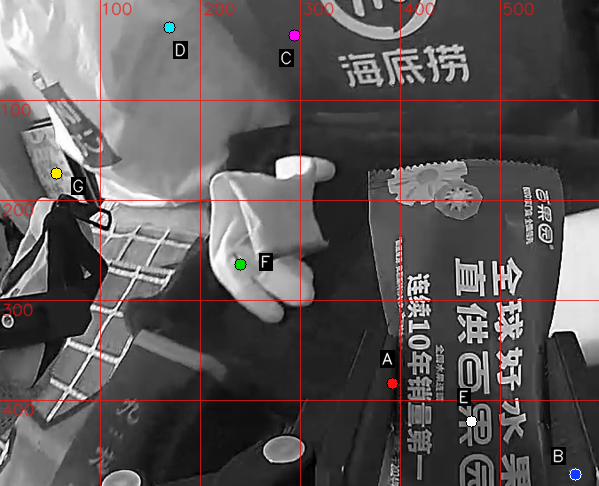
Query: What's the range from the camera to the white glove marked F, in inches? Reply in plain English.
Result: It's 14.0 in away.
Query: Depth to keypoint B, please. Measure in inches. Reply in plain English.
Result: The camera is 2.9 in from keypoint B.
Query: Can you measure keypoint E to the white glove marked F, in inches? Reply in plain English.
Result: approx 10.3 in
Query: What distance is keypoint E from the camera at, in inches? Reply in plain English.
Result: Estimated at 4.1 in.
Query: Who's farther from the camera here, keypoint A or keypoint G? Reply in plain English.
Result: keypoint G
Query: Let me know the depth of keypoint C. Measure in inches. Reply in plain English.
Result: That's 15.1 in.
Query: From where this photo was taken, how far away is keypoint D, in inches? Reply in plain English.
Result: Maybe 16.1 in.
